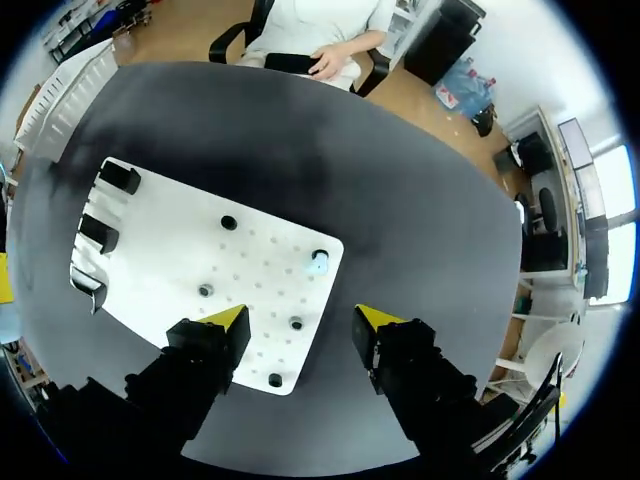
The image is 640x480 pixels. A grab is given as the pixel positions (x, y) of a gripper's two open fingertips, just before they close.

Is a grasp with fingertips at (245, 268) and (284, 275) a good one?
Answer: No

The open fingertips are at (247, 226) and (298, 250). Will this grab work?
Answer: No

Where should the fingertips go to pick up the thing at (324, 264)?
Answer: [[300, 258], [337, 263]]

